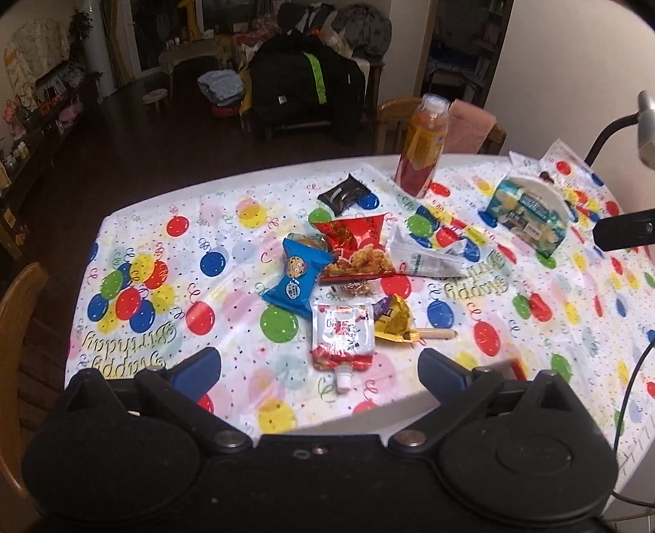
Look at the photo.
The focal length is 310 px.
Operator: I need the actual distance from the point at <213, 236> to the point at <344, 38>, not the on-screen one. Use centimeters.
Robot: Roughly 187.3 cm.
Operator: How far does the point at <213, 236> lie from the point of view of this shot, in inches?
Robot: It's about 17.7 in away.
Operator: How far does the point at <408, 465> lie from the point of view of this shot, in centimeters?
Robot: The camera is 5.1 cm from the point at <408, 465>.
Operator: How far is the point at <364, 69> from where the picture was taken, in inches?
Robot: 62.5 in from the camera.
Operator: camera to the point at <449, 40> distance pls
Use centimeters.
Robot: Approximately 290.5 cm.
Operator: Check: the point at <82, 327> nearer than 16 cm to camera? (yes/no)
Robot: no
